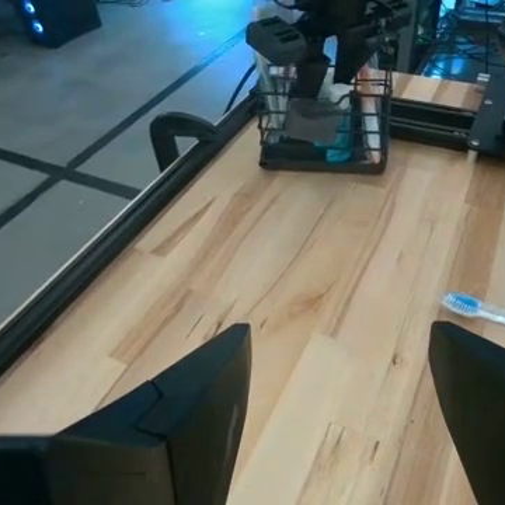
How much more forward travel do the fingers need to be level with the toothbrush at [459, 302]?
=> 26.5 cm
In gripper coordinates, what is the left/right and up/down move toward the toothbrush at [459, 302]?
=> 12.5 cm right, 11.8 cm down
